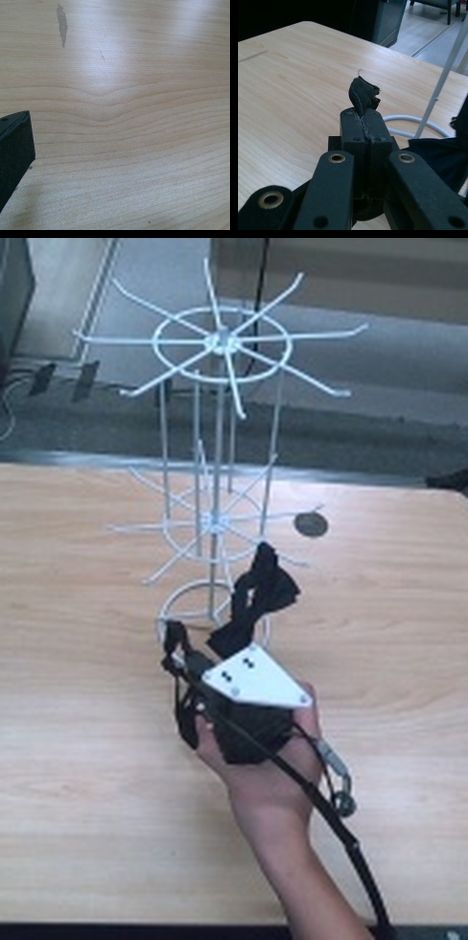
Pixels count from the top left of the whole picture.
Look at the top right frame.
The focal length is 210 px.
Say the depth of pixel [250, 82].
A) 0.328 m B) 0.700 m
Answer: A)
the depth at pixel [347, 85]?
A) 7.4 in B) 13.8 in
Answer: B)
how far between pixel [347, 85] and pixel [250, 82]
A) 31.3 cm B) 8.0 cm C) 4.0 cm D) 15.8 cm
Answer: D)
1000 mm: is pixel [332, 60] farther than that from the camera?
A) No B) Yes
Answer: A)
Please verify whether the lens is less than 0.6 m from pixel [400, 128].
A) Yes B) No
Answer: A)
